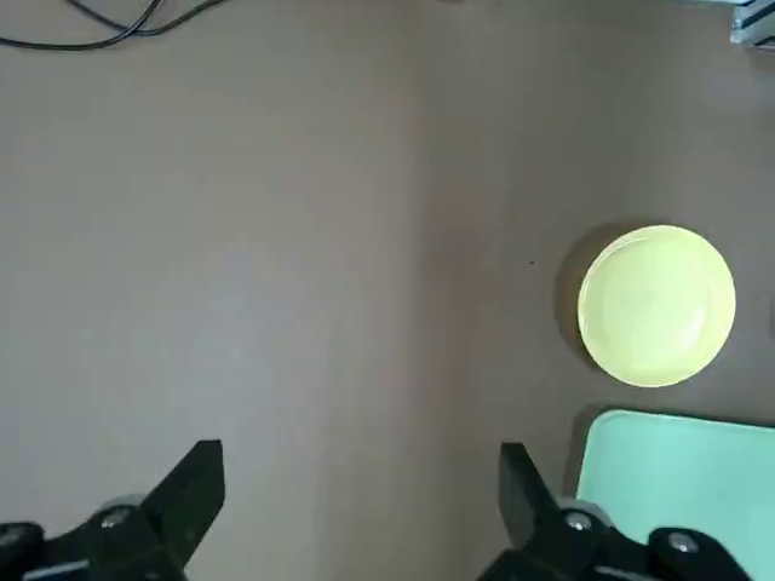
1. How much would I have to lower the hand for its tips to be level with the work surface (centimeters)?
37.8
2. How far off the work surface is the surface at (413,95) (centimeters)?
0.0
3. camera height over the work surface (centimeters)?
52.9
